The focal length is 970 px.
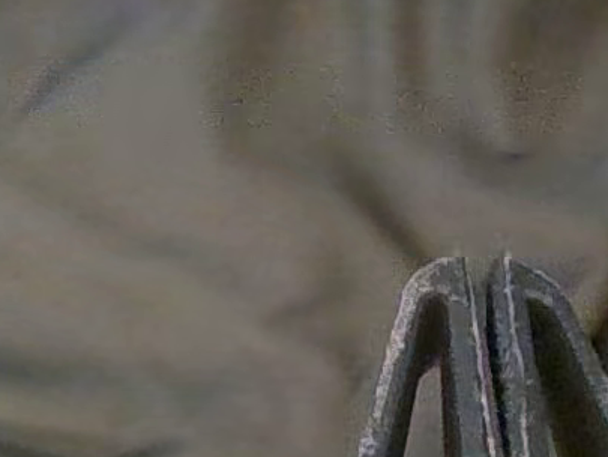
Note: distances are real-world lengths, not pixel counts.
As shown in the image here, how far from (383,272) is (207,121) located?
4.6cm

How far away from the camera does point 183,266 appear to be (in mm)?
204

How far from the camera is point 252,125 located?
0.638ft

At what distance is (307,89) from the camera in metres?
0.19

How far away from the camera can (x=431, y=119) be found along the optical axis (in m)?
0.18

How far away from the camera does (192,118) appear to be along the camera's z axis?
19.8 cm

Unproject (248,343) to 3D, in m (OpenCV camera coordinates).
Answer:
(-0.011, 0.024, 0.202)

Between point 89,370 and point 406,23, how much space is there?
10.3cm

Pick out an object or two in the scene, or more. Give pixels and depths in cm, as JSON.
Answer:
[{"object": "garment", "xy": [108, 151], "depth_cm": 20.6}]

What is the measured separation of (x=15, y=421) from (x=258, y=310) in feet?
0.23

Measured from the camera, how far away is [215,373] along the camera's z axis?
8.12 inches

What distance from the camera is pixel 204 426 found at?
20.9 cm

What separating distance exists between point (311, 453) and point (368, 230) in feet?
0.16

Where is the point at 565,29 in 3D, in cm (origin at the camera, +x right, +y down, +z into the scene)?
(4.6, -3.5, 17.1)

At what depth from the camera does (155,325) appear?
210 millimetres
